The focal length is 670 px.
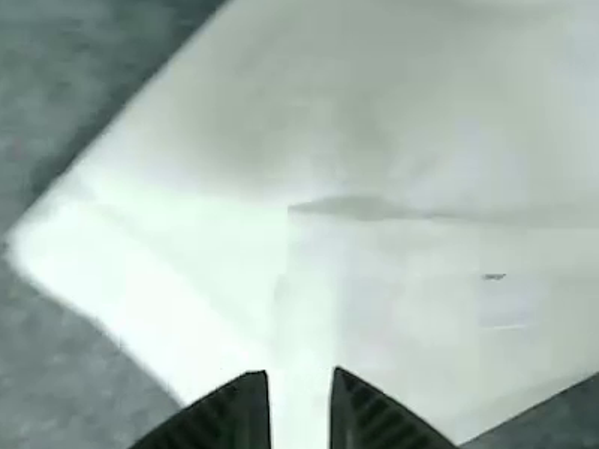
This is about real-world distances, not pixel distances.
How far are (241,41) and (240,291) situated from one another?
0.202 feet

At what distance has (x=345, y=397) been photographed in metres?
0.119

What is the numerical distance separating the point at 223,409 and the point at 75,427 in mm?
92

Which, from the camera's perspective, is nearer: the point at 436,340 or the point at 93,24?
the point at 93,24

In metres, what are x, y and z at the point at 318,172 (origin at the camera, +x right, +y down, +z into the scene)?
(0.005, -0.013, 0.167)

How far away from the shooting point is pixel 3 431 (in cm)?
18.8

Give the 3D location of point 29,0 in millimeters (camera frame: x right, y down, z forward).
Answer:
(-61, -50, 158)

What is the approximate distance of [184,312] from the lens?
0.178 metres

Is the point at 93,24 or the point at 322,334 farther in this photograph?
the point at 322,334

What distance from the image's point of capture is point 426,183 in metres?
0.167

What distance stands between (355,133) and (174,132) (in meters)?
0.043

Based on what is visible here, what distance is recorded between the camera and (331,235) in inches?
6.74

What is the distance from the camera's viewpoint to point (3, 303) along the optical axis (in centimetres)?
17.7

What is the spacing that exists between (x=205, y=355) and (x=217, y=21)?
85mm

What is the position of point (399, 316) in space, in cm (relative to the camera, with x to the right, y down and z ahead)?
(2.6, 2.4, 17.7)

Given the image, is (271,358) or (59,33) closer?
(59,33)

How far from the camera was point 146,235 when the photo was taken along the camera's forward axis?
17.2 cm

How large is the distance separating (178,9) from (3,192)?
0.062m

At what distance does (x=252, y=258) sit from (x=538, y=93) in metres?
0.080

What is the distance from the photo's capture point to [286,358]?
0.594 ft

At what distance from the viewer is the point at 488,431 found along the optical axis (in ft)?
0.615
